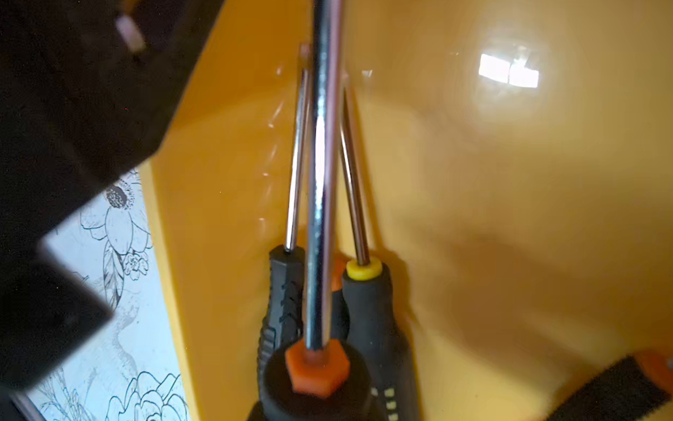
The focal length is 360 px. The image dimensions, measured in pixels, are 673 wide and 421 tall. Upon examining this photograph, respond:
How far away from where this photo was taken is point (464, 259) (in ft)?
0.426

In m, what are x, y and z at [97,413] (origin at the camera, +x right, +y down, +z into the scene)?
(-0.176, 0.139, 0.256)

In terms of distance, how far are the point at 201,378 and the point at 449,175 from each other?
10.9 cm

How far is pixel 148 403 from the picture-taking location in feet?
0.780

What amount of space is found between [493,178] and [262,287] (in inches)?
3.60

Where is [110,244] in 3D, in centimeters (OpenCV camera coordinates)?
(-16.5, 2.3, 25.5)

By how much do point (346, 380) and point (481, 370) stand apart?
81mm

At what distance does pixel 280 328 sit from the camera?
0.140 meters

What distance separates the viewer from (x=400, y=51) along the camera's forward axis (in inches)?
4.53

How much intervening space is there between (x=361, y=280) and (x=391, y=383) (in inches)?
1.47

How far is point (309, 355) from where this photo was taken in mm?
84

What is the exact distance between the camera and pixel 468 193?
120 millimetres

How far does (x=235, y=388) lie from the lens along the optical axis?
0.466 feet

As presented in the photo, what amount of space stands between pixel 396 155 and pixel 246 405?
111 millimetres

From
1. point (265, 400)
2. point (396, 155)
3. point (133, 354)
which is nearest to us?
point (265, 400)

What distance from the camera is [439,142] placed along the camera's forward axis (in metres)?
0.119

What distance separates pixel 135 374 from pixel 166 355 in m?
0.033

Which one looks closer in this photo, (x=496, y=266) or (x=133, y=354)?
(x=496, y=266)

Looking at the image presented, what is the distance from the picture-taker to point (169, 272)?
107mm

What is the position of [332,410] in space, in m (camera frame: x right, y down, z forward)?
(-0.001, 0.040, 0.077)

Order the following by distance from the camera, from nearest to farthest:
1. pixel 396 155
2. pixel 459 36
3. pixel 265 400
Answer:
pixel 265 400 < pixel 459 36 < pixel 396 155

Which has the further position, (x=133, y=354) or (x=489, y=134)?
(x=133, y=354)

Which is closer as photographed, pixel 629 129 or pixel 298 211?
pixel 629 129
